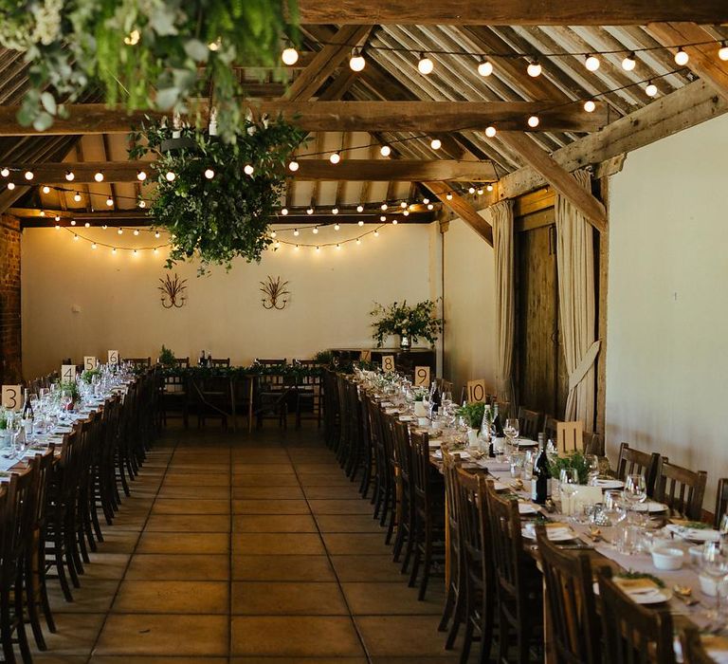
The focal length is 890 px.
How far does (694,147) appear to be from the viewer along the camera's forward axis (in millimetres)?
6934

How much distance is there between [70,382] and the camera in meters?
8.98

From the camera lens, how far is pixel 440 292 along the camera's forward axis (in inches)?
654

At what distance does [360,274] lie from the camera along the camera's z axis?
666 inches

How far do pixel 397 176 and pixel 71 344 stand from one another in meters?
7.66

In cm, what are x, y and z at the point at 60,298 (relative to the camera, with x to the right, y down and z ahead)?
(-562, -62, 1644)

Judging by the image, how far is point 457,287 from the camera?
15516mm

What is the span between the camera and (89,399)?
9.07 m

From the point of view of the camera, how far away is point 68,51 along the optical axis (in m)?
1.95

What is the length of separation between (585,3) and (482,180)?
6975 mm

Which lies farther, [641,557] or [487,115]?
[487,115]

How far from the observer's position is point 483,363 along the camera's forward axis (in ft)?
45.5

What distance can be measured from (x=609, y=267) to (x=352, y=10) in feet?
13.9

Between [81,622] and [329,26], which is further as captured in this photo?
[329,26]

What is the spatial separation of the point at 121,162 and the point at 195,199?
613 centimetres

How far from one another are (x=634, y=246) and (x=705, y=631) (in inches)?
226

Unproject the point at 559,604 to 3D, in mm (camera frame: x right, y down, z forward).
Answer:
(667, 929, 3025)

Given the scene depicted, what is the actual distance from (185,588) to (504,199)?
26.8 ft

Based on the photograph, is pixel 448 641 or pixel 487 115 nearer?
pixel 448 641

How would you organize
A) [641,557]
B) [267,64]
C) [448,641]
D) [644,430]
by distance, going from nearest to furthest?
[267,64]
[641,557]
[448,641]
[644,430]

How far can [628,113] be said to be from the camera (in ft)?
27.3

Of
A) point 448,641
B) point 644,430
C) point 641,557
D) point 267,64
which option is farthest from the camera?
point 644,430

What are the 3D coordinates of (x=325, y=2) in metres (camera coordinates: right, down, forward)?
(-0.23, -1.96, 5.28)
